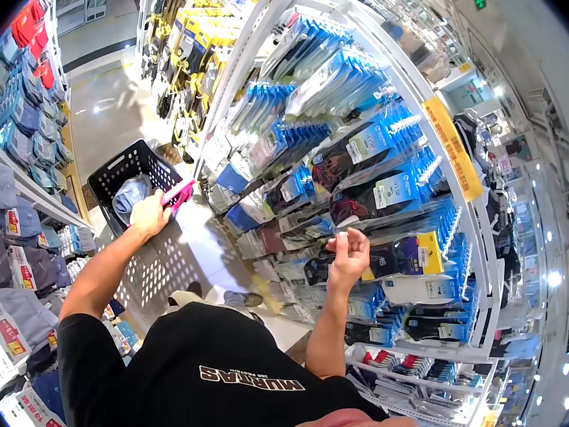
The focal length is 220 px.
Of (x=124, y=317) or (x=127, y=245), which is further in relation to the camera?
(x=124, y=317)

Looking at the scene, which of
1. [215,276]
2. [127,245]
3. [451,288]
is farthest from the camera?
[215,276]

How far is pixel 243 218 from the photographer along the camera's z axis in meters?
0.942

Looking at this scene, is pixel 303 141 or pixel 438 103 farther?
pixel 303 141

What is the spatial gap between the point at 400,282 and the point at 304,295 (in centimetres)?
56.9

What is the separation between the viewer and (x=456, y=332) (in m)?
0.427

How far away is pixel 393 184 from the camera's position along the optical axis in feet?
1.305

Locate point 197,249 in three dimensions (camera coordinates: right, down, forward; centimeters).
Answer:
(-60.3, 24.4, 144.8)

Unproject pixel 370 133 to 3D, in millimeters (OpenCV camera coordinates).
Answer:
(161, -153, 381)

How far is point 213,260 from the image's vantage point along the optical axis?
1.517m

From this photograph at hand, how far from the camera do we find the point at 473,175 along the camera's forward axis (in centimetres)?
45.5

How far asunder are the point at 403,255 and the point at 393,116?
0.311 metres

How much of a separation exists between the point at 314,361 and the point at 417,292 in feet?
1.034

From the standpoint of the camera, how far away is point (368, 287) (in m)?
0.672

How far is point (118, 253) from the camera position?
0.321m

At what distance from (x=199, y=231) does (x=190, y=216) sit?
0.433ft

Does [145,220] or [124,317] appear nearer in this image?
[145,220]

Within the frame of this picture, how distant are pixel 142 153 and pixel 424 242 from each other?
1315 millimetres

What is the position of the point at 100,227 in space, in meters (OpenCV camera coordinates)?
(-1.363, 0.076, 1.219)

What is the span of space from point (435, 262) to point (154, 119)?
6.956 feet

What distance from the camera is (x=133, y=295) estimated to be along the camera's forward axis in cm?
119.7

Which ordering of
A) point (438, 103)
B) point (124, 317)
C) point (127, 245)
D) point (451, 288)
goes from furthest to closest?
point (124, 317), point (438, 103), point (451, 288), point (127, 245)

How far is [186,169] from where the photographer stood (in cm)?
154.3
